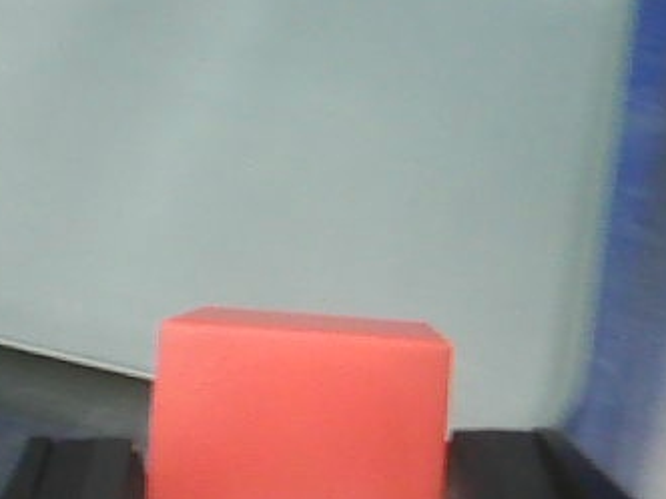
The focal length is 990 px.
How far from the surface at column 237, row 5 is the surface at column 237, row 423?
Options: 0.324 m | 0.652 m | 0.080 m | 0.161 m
0.324 m
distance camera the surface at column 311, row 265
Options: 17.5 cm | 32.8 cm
32.8 cm
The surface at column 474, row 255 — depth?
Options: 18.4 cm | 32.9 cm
32.9 cm
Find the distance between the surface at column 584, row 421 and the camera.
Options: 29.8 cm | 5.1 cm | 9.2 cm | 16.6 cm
29.8 cm
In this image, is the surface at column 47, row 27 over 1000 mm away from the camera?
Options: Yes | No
No
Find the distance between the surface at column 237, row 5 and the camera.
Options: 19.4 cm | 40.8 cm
40.8 cm
